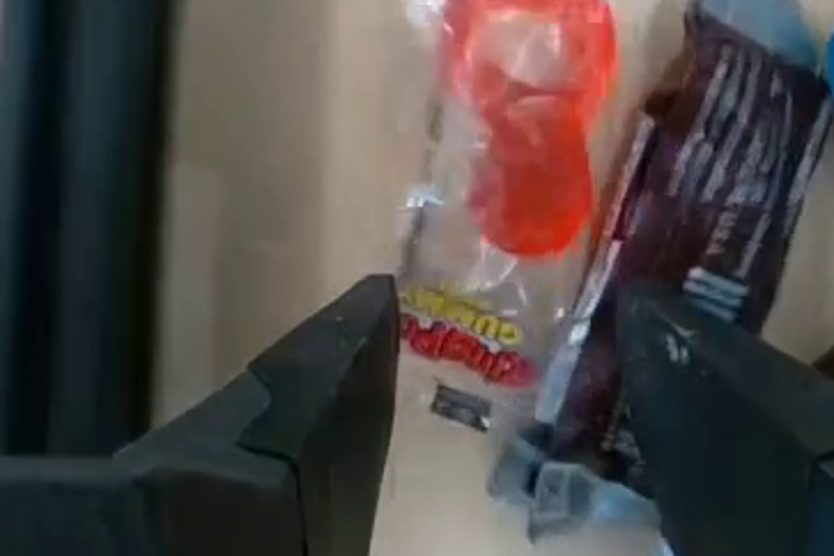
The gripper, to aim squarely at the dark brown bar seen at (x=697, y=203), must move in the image up.
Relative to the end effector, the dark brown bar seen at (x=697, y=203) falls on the right.
